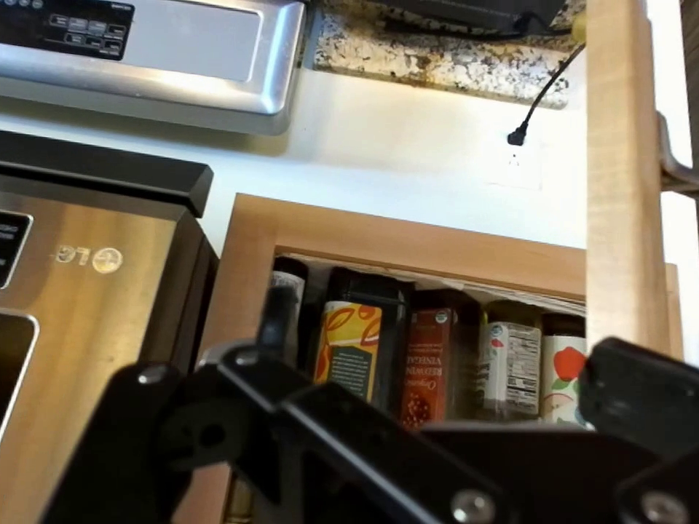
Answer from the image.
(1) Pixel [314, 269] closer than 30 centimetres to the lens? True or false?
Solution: False
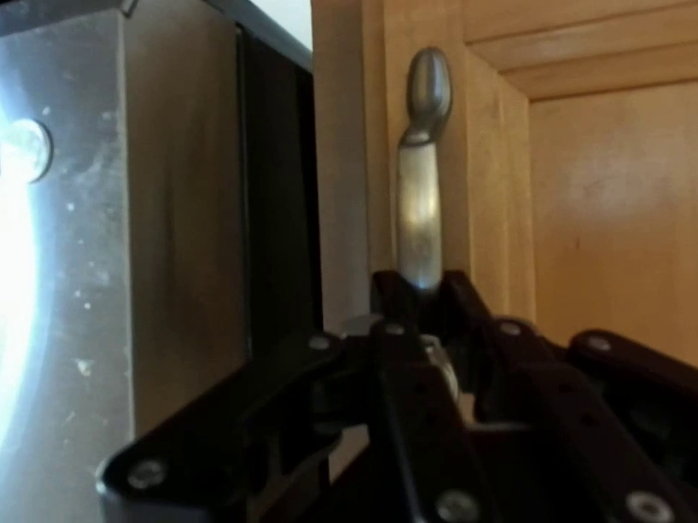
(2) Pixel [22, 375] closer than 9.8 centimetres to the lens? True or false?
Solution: False
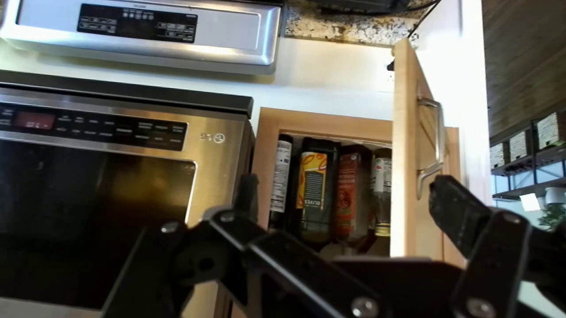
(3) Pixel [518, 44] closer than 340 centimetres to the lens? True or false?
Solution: True
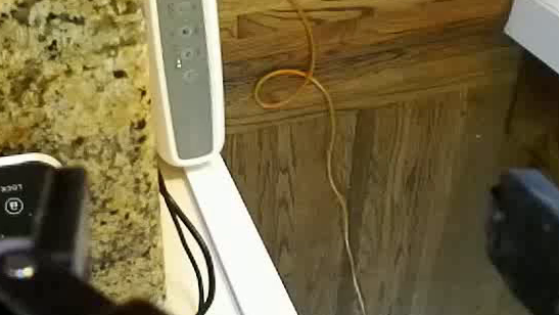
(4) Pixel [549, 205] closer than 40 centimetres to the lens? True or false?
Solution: True
